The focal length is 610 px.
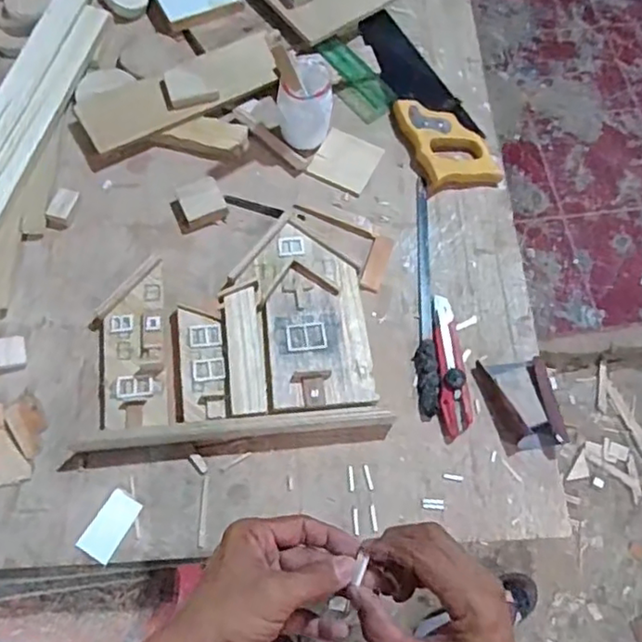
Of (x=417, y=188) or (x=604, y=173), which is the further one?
(x=604, y=173)

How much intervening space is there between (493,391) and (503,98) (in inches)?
48.22

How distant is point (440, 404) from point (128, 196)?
45.3 centimetres

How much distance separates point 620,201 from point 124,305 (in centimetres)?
133.6

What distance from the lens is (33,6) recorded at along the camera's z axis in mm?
822

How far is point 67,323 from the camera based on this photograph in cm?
68.7

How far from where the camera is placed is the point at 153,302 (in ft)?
2.268

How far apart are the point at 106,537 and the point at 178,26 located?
26.66 inches

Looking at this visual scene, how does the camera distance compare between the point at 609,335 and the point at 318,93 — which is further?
the point at 609,335

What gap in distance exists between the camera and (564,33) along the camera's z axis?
1777mm

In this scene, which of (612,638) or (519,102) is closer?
(612,638)

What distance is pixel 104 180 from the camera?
30.19 inches

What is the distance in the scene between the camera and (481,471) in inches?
25.83

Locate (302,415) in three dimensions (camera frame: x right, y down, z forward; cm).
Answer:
(-1.9, 10.0, 64.4)

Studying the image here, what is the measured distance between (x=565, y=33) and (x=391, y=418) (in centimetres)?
160.2

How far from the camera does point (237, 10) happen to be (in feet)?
2.852

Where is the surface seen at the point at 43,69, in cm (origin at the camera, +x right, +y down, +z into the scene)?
(-35.1, -31.8, 76.9)

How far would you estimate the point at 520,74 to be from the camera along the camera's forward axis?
1700 millimetres

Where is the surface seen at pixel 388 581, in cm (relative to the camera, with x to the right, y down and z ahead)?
(4.7, 18.0, 42.1)

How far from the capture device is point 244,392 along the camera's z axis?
638 mm

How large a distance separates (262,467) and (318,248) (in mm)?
265

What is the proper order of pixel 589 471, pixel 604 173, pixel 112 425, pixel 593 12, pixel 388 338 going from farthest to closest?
pixel 593 12 > pixel 604 173 > pixel 589 471 > pixel 388 338 > pixel 112 425

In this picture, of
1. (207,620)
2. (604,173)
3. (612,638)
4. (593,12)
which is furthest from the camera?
(593,12)
